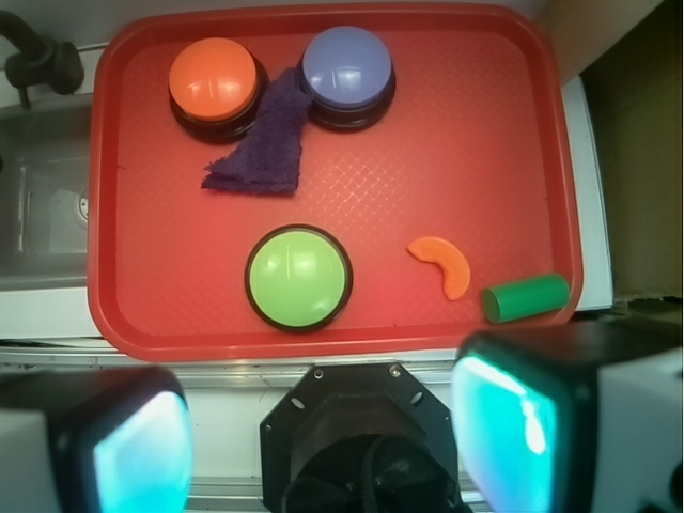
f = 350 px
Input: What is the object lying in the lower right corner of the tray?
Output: It is a green cylinder lying on its side.
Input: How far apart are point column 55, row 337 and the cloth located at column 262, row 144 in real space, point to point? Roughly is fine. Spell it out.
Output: ten inches
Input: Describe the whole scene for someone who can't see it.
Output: A robot gripper looks down on a tray holding three round domed buttons, a piece of fabric and a couple of small toy-like items. To the left is part of a sink with a dark faucet, and the gripper's glowing fingers reach in from the bottom of the picture.
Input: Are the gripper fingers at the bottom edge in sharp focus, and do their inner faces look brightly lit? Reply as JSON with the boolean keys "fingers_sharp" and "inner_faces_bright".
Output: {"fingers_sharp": false, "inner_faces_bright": true}
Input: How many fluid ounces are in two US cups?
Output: 16 fluid ounces
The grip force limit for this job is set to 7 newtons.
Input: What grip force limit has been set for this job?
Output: The grip force limit is 7 newtons.
